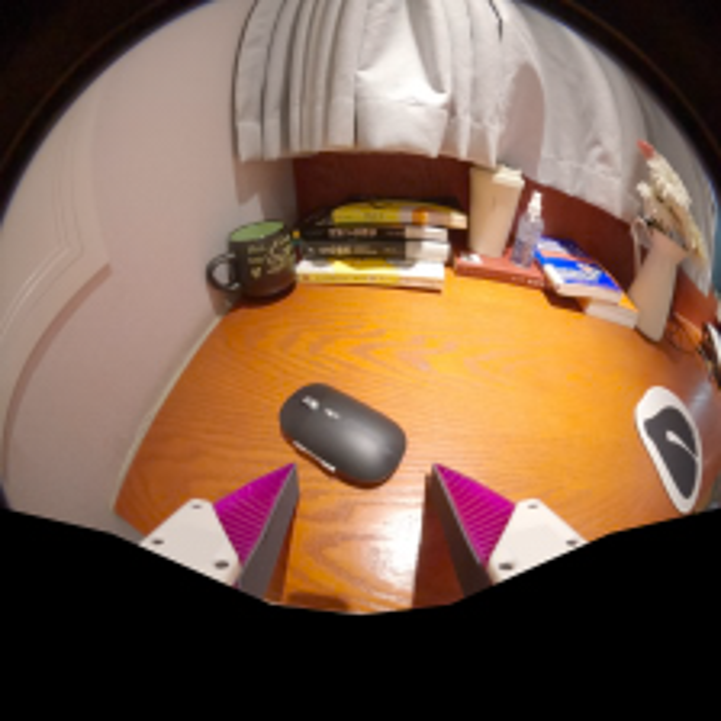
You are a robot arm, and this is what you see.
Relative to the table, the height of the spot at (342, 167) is 148 mm.
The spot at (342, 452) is 25 mm above the table.
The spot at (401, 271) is 25 mm above the table.
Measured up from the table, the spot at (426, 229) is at 74 mm.
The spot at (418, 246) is 52 mm above the table.
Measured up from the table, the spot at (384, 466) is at 21 mm.
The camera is 203 mm above the table.
